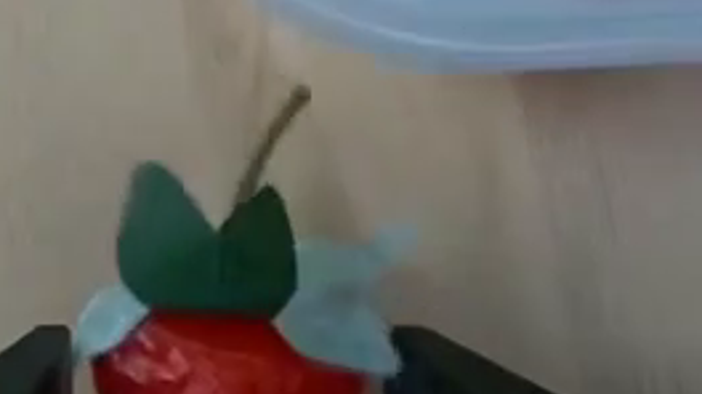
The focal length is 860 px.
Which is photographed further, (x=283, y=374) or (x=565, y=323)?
(x=565, y=323)

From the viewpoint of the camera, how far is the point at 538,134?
0.129 m

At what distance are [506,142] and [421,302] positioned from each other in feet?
0.084

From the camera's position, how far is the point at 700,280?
129 millimetres

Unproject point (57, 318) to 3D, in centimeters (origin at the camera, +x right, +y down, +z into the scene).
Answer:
(-4.2, 1.7, 11.8)

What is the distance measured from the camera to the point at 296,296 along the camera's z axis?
0.103 m

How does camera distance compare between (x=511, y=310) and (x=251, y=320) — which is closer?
(x=251, y=320)

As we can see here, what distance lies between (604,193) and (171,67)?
2.50 inches

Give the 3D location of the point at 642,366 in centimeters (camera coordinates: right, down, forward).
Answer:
(3.8, 2.3, 12.6)

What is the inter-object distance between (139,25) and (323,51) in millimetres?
27

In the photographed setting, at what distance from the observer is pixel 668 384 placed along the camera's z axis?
0.415ft

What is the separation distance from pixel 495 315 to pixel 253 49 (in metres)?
0.051

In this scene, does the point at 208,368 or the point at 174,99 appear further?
the point at 174,99

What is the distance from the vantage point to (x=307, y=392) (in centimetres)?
9.7

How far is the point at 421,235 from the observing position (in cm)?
12.6

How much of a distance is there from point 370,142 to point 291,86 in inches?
0.55

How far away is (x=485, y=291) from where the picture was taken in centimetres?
12.5

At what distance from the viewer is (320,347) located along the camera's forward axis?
0.099 m

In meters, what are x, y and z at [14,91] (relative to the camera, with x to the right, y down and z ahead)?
(-0.050, -0.016, 0.122)

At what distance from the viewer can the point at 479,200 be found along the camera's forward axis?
0.417 feet
